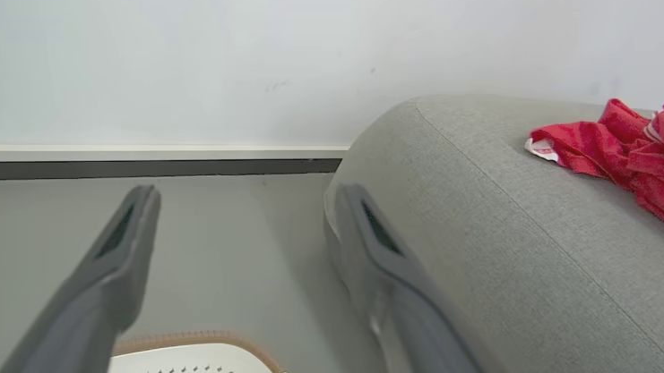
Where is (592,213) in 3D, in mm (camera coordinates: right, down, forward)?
(258, 26, 500)

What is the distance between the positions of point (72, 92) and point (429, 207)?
20.72 inches

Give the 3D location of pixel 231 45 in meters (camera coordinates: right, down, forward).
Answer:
(-0.157, -0.227, 0.672)

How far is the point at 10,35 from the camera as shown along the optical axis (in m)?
0.492

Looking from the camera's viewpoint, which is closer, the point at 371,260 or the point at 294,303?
the point at 371,260

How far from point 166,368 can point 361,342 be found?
1.136 ft

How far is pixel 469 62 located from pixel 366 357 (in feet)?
2.094

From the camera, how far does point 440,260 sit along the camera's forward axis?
21.08 inches

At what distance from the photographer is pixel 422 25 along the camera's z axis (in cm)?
84.0

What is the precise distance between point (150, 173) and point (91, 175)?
0.105 m

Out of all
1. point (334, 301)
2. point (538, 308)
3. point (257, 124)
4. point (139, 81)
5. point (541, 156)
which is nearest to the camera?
point (538, 308)

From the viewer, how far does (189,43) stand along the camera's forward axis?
63.3 cm

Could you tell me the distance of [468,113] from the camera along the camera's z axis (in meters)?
0.603

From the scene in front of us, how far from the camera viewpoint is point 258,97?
0.772 meters

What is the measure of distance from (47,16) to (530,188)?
622mm

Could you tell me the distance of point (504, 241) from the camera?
19.50 inches

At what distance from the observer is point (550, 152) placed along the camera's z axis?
0.549 m

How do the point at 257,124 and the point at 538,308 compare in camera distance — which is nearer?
the point at 538,308

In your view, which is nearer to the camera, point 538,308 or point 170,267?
point 538,308

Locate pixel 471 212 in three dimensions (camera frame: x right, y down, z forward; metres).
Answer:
(0.149, 0.027, 0.521)

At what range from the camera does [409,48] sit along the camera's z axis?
2.847ft

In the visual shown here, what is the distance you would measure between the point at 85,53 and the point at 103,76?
1.81 inches

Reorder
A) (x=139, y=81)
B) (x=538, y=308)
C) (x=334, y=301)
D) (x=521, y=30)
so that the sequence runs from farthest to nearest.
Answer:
(x=521, y=30)
(x=334, y=301)
(x=139, y=81)
(x=538, y=308)
